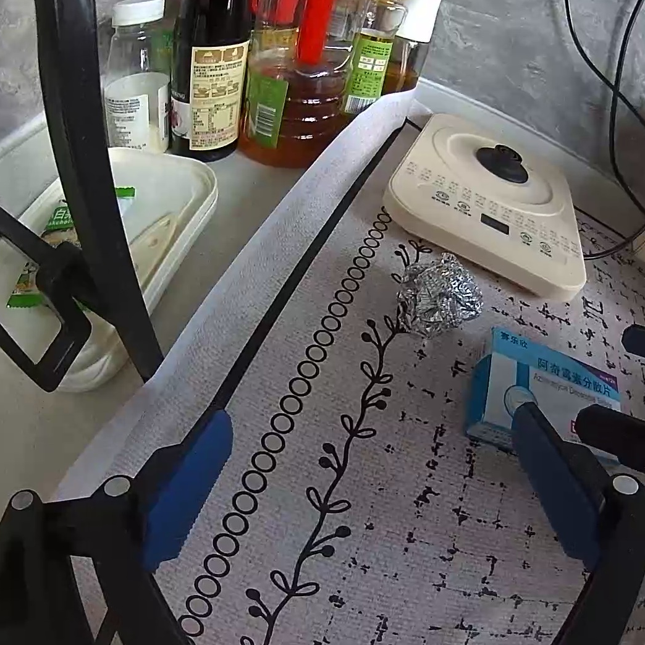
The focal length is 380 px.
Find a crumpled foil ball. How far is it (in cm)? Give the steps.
Position in the image: (440, 305)
Edges: (398, 308), (475, 281)
Size in pixels = √((475 − 398)² + (308 − 281)²) = 82 px
Real size ≈ 4.7 cm
Depth = focal length × real size / size in pixels = 380 × 4.7 / 82 = 21.8 cm
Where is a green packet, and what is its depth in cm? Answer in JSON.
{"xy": [62, 217], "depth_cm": 16.1}
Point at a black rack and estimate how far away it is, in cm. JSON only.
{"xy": [80, 157], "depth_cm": 5.7}
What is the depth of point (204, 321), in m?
0.156
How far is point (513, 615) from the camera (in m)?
0.131
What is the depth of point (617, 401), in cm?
20.1
